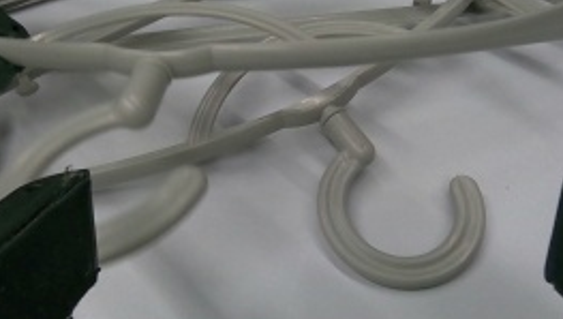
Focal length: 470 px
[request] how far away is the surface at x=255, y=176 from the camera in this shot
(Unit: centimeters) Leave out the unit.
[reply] 20.9
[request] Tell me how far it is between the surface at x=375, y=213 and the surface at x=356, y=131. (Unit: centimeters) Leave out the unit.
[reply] 3.6
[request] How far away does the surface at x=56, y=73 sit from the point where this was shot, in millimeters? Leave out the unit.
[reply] 259
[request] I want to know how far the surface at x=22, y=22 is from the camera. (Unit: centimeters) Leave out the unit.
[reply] 29.3
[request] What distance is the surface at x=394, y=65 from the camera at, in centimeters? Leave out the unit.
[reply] 25.0
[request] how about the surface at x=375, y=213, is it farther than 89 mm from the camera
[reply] yes
